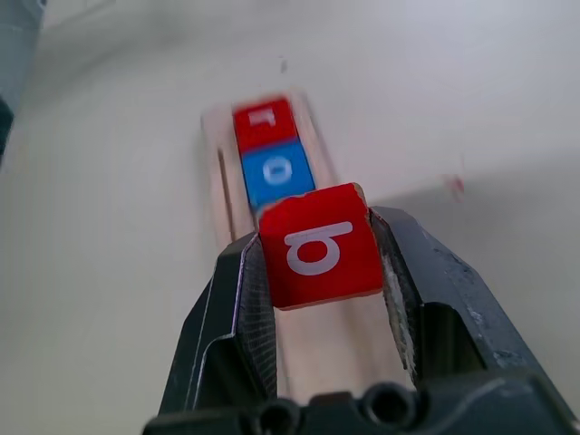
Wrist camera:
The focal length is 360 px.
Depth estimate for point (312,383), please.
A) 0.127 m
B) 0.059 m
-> A)
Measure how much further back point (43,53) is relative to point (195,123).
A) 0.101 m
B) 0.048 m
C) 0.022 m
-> B)
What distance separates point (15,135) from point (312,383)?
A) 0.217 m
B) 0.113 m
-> A)
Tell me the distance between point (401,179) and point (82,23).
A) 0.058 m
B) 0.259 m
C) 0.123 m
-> B)
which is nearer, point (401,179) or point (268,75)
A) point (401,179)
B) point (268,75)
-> A)
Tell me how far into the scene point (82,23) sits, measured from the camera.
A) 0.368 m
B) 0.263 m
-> B)
